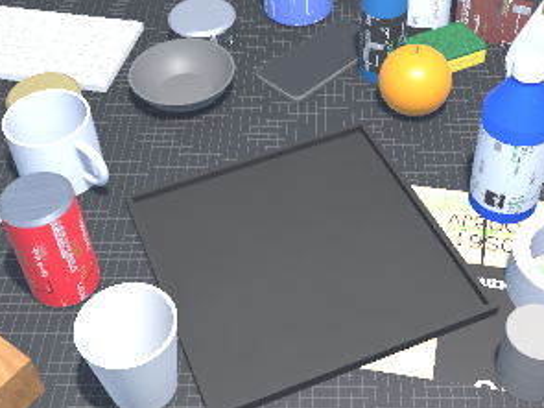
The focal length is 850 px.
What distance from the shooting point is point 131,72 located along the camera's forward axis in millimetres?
991

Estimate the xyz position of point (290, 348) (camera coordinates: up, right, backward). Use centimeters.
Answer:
(-12.8, 1.6, -76.0)

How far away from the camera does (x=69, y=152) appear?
86.6 cm

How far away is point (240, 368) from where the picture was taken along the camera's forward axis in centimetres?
74.9

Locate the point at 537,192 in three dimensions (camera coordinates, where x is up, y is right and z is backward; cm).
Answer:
(1.1, 26.0, -83.1)

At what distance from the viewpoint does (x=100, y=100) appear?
1012 millimetres

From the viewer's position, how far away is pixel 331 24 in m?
1.08

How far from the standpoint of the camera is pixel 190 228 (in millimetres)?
863

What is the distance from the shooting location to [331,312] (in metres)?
0.78

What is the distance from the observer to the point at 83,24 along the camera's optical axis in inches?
42.90

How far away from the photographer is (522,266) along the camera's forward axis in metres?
0.75
